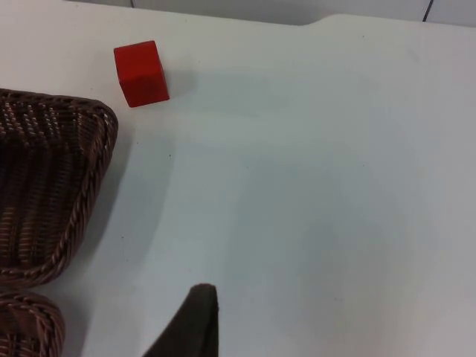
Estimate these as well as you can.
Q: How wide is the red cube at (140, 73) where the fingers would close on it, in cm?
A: ~4.9 centimetres.
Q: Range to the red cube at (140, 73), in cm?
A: ~50.4 centimetres.
